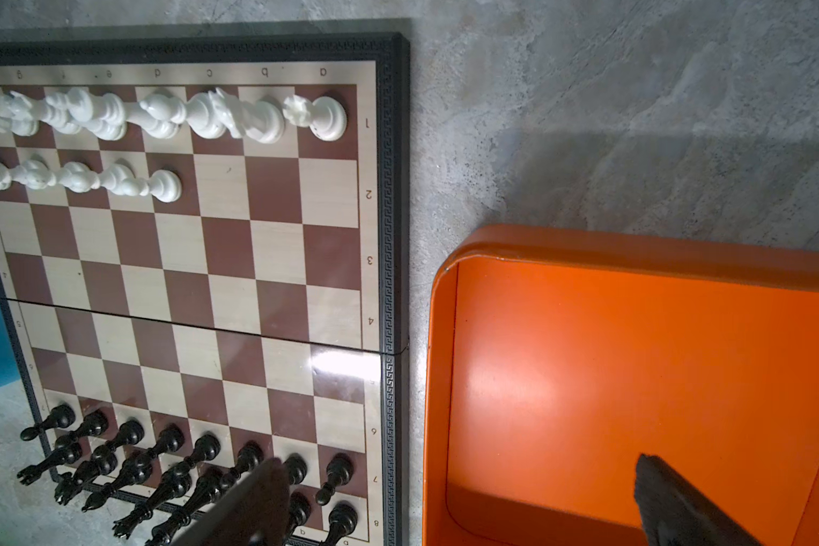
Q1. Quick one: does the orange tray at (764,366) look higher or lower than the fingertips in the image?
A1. higher

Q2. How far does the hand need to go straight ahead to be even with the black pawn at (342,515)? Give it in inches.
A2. ~2.9 in

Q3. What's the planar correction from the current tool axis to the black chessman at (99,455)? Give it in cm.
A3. 22.6 cm left, then 11.3 cm down

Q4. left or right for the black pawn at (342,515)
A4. left

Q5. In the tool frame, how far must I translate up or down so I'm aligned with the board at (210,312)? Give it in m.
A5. 0.029 m down

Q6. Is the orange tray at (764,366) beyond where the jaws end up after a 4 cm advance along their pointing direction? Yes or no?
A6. yes

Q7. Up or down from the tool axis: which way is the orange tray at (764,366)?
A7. down

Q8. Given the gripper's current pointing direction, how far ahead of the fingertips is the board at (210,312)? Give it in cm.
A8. ~12.0 cm

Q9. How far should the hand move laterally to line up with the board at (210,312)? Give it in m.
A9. 0.144 m left

